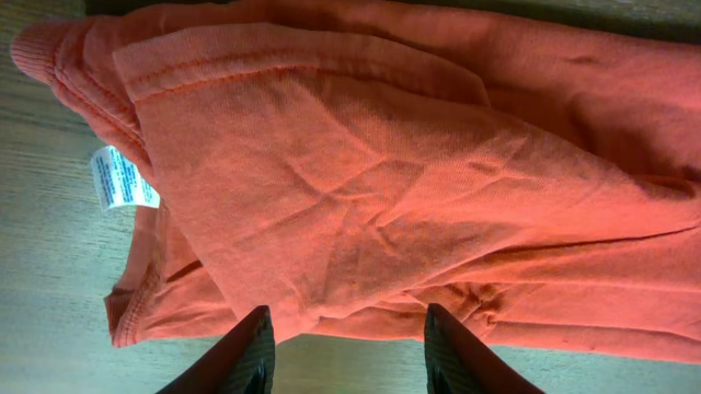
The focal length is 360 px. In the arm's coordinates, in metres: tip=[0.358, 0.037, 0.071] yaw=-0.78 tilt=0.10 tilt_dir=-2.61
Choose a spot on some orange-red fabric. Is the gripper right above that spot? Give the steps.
Orange-red fabric: at (402, 157)
Spot straight below the gripper: (352, 223)
Gap right in the image ≈ 0.015 m
Gap up in the image ≈ 0.030 m
Image right, in the arm's axes = (cos(yaw), sin(yaw)) = (cos(-0.78), sin(-0.78)) = (0.711, -0.703)
Image up, in the arm's axes = (-sin(yaw), cos(yaw)) = (0.703, 0.711)
Move = gap right * image right + gap up * image up = 0.015 * (0.711, -0.703) + 0.030 * (0.703, 0.711) = (0.032, 0.011) m
Target = tip + move = (0.358, 0.037) + (0.032, 0.011) = (0.390, 0.048) m
Length of the move = sqrt(0.032^2 + 0.011^2) = 0.034 m
Lined up (within 0.02 m)? 0.034 >= 0.02, so no
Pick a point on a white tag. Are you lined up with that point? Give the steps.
White tag: at (123, 187)
Spot straight below the gripper: (352, 223)
Gap right in the image ≈ -0.100 m
Gap up in the image ≈ 0.002 m
Image right, in the arm's axes = (cos(yaw), sin(yaw)) = (cos(-0.78), sin(-0.78)) = (0.711, -0.703)
Image up, in the arm's axes = (-sin(yaw), cos(yaw)) = (0.703, 0.711)
Move = gap right * image right + gap up * image up = -0.100 * (0.711, -0.703) + 0.002 * (0.703, 0.711) = (-0.070, 0.072) m
Target = tip + move = (0.358, 0.037) + (-0.070, 0.072) = (0.288, 0.109) m
Length of the move = sqrt((-0.070)^2 + 0.072^2) = 0.100 m
Lined up (within 0.02 m)? 0.100 >= 0.02, so no
